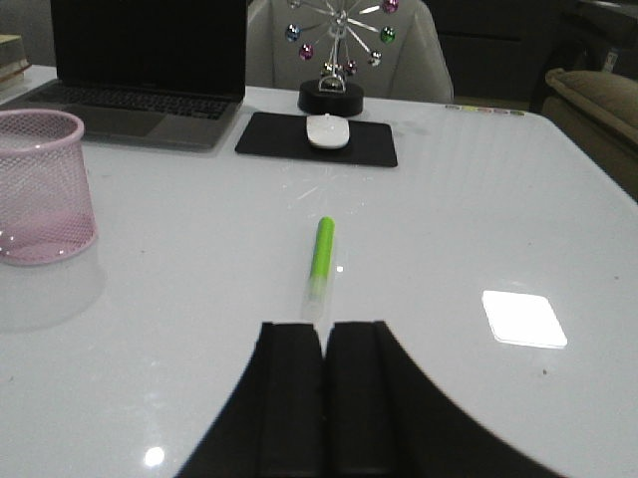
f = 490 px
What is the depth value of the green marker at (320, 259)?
about 16.3 inches
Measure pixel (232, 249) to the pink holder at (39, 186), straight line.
about 6.2 inches
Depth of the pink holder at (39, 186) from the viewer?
about 14.5 inches
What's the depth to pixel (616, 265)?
about 18.3 inches
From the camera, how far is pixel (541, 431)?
about 11.7 inches
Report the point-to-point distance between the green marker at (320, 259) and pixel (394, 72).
about 26.7 inches
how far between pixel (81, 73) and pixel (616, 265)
about 30.8 inches
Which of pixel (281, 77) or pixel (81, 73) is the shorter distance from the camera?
pixel (81, 73)
